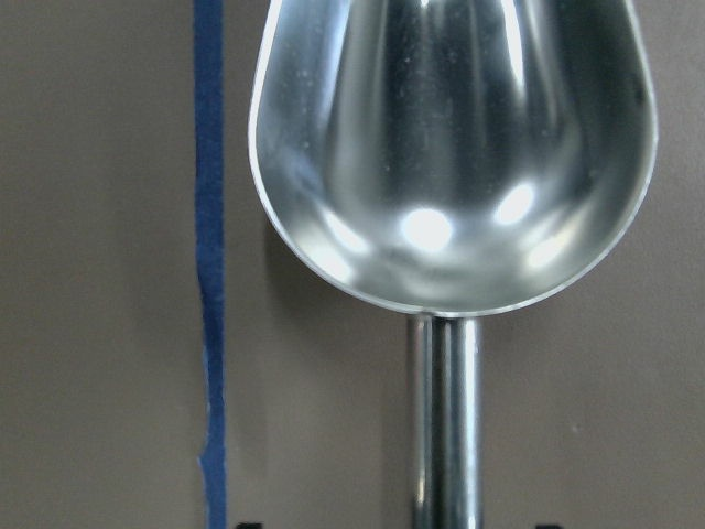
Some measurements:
**what is distance of point (64, 72) to the camera
(Unit: millimeters)**
From where the picture was taken, point (64, 72) is about 173 millimeters away.

**How much more distant from the viewpoint is point (125, 40) than point (467, 265) in millimeters?**
The camera's distance to point (125, 40) is greater than its distance to point (467, 265) by 27 millimeters.

**How far is point (467, 265) to point (8, 356) in millimeters?**
The real-world distance between point (467, 265) and point (8, 356) is approximately 162 millimeters.

**Quick check: how far is point (125, 40) from point (64, 72) in millimeters?**
Taking depth into account, point (125, 40) and point (64, 72) are 24 millimeters apart.

**What distance separates point (8, 356) from the camera in millimeters?**
Point (8, 356) is at a depth of 180 millimeters.

